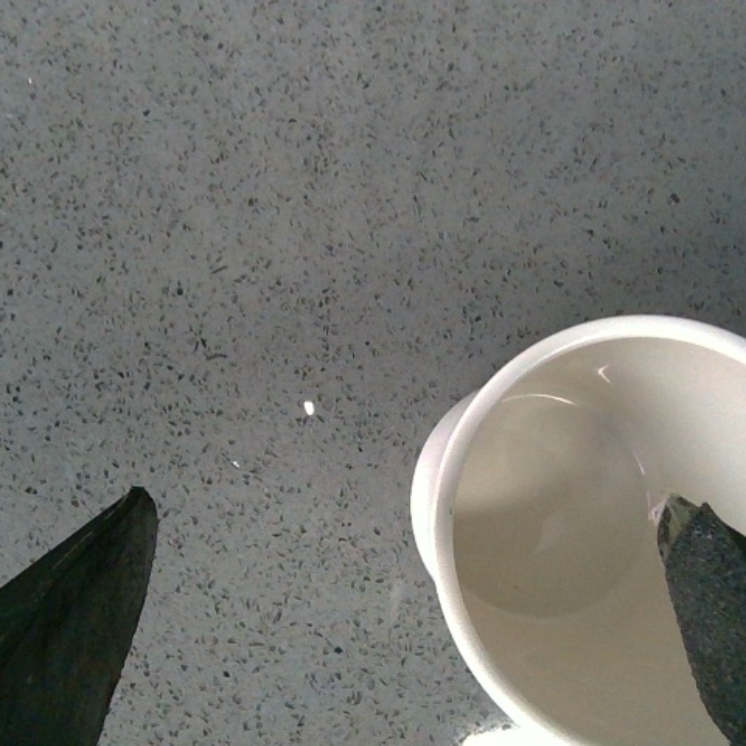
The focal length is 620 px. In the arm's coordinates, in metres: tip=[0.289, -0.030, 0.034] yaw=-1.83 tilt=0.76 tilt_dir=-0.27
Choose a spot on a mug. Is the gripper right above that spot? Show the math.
Mug: pixel (620, 412)
Where the gripper would land: (362, 523)
Error right in the picture ≈ 0.082 m
Error up in the picture ≈ 0.036 m
Picture right, in the arm's axes = (cos(yaw), sin(yaw)) = (cos(-1.83), sin(-1.83)) = (-0.256, -0.967)
Picture up, in the arm's axes = (-sin(yaw), cos(yaw)) = (0.967, -0.256)
Move = error right × picture right + error up × picture up = 0.082 × (-0.256, -0.967) + 0.036 × (0.967, -0.256) = (0.014, -0.089) m
Goal = tip + move = (0.289, -0.030) + (0.014, -0.089) = (0.303, -0.119) m
Distance to move = √(0.014² + (-0.089)²) = 0.090 m
Lined up (within 0.02 m)? 0.090 ≥ 0.02, so no
